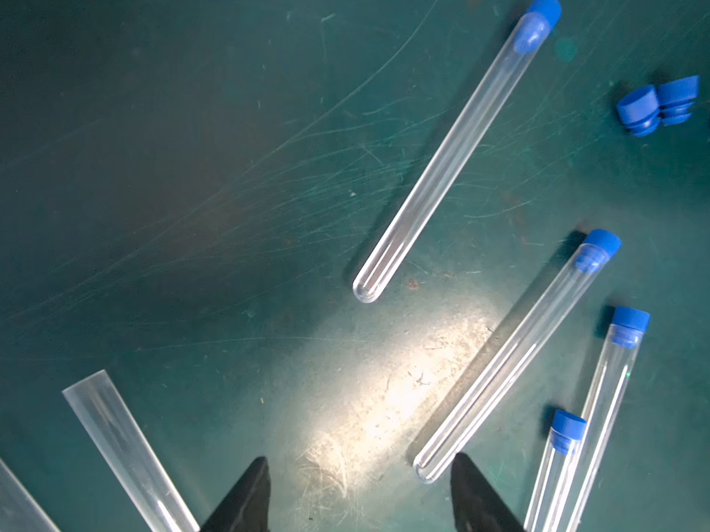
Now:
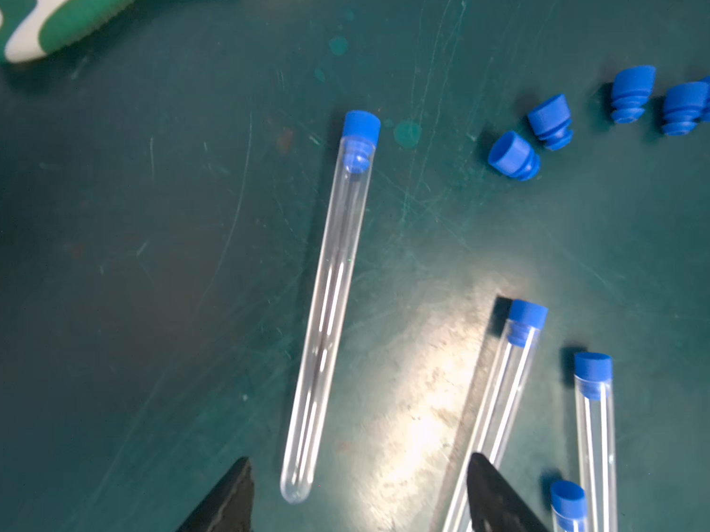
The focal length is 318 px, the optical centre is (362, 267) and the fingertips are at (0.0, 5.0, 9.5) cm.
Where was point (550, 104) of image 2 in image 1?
[685, 78]
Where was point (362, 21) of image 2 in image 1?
out of view
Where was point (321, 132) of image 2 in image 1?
[504, 7]
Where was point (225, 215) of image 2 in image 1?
[404, 30]
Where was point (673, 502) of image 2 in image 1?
[640, 482]
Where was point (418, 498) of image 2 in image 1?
[450, 364]
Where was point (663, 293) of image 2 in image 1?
[697, 296]
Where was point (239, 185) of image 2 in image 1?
[424, 12]
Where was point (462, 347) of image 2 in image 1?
[535, 253]
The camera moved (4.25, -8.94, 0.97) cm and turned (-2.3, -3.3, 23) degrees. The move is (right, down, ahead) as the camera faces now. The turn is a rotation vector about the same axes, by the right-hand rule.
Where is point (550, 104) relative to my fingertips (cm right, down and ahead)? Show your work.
Match in image 1: (685, 78)
Lens distortion: small
With the camera's turn undone = (685, 78) rotated by (2.3, 3.3, -23) degrees = (622, -77)
Disparity in y = -77 − 104 = -181 px
Pixels from centre = -77 − 267 = -344 px
Depth = (focal length × move down − pixels from centre × move ahead) / disparity = (318 × (-8.94) − (-344) × 0.97) / (-181) = (-2842.92 − (-333.68)) / (-181) = -2509.24 / (-181) = 13.9 cm
Right of the camera ≈ 8.3 cm
Down from the camera ≈ -6.7 cm
Offset = (right, down, depth) − fingertips = (8.3, -6.7, 13.9) − (0.0, 5.0, 9.5) = (8.3, -11.7, 4.4) cm
Between the fingers? no
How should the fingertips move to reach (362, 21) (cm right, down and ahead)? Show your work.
Match in image 1: out of view, so can't triangulate
Estimated depth ≈ 13.7 cm
Right of the camera ≈ 0.0 cm
Down from the camera ≈ -10.0 cm
Offset = (right, down, depth) − fingertips = (0.0, -10.0, 13.7) − (0.0, 5.0, 9.5) = (0.0, -15.0, 4.2) cm
Between the fingers? no
